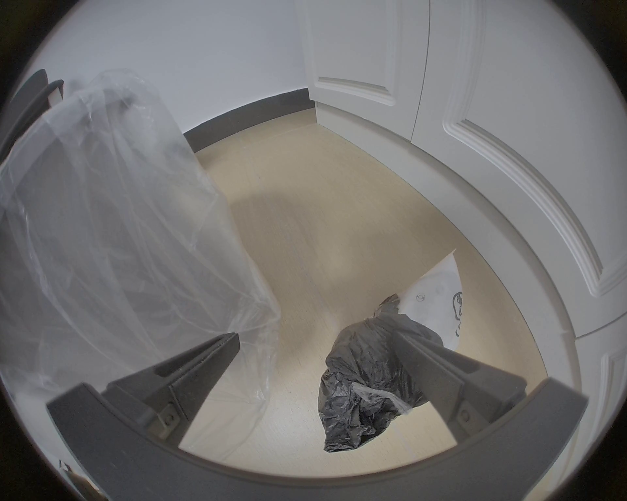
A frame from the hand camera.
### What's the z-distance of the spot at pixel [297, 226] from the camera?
It's 27.9 centimeters away.

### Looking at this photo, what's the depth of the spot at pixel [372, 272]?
Estimated at 22.4 centimeters.

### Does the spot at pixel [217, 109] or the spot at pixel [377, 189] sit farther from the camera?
The spot at pixel [217, 109] is deeper.

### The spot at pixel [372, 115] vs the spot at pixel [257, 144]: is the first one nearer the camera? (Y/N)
Y.

